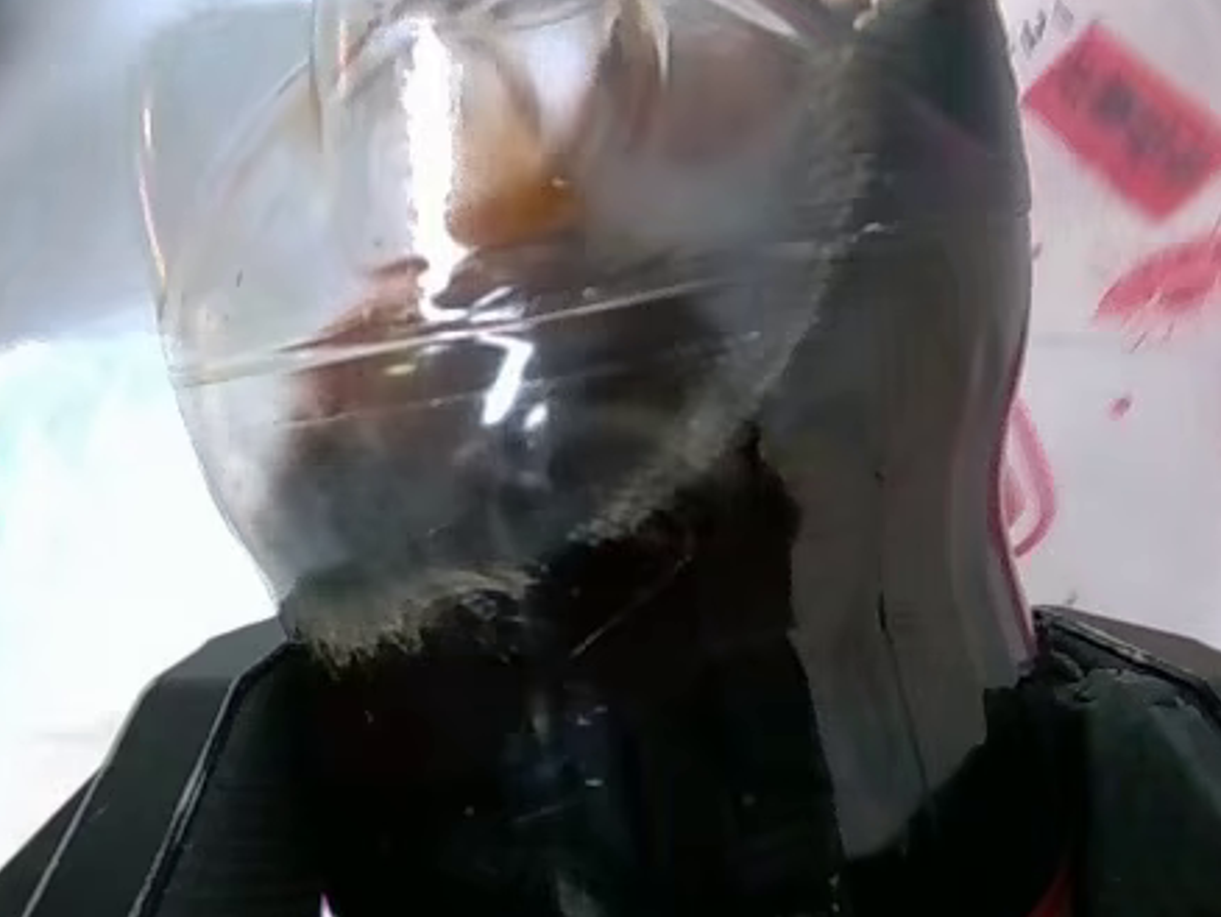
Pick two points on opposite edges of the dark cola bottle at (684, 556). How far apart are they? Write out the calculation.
Actual size ~ 5.1 cm
Edge pixels: (275, 587), (1000, 533)
Size in pixels = sqrt((1000 - 275)**2 + (587 - 533)**2) = 727 px
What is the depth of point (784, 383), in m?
0.07
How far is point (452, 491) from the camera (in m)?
0.07
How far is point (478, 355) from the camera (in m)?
0.07
